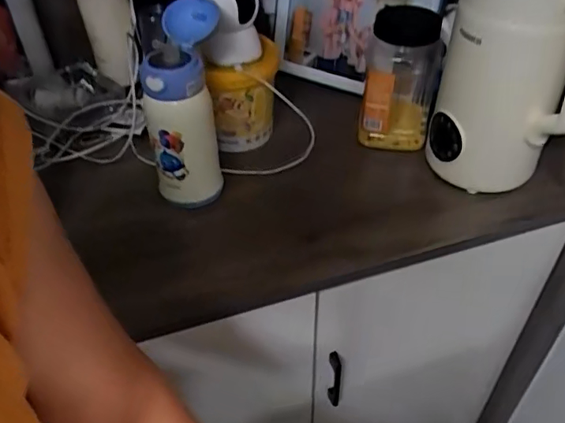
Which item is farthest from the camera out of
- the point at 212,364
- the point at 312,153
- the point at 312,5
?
the point at 312,5

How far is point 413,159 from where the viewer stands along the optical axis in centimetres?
80.4

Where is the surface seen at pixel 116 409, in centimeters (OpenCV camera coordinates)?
(-10.2, 12.2, 33.0)

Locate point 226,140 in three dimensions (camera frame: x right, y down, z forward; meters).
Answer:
(-0.081, -0.101, 0.788)

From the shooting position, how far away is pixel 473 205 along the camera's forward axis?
2.363 ft

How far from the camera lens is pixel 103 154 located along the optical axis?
2.639ft

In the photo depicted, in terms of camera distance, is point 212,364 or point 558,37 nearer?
point 558,37

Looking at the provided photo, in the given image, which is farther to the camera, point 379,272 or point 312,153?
point 312,153

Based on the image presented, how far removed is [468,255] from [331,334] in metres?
0.201

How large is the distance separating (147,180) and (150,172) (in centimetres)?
1.2

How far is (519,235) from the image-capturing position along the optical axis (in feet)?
2.302

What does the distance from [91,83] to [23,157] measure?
2.373 feet

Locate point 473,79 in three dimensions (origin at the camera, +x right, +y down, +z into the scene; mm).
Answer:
(247, -169, 711)

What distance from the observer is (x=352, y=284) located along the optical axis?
2.117 feet

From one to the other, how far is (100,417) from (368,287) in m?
0.392

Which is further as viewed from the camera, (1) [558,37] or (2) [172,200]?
(2) [172,200]

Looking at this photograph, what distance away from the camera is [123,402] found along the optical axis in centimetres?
33.0

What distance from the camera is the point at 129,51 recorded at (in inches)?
33.07

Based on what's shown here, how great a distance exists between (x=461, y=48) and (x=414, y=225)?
221 millimetres

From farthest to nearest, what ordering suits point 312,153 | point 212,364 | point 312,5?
point 312,5
point 312,153
point 212,364

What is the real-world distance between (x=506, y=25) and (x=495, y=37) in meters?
0.021

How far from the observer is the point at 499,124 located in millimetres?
703

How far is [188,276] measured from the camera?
639mm
